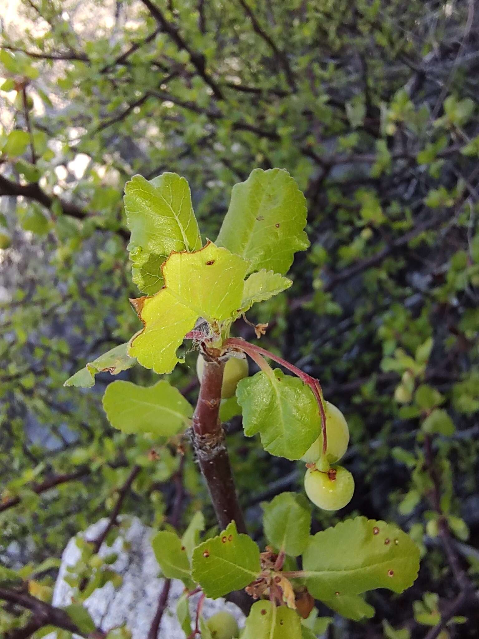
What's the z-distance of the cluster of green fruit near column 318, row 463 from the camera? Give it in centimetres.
17.5
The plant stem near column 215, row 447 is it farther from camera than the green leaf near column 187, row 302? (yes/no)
Yes
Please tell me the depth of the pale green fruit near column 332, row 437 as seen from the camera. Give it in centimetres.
17.2
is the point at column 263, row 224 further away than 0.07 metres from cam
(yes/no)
Yes
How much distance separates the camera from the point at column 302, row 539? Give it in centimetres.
19.7
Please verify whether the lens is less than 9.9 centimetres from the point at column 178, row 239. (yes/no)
No
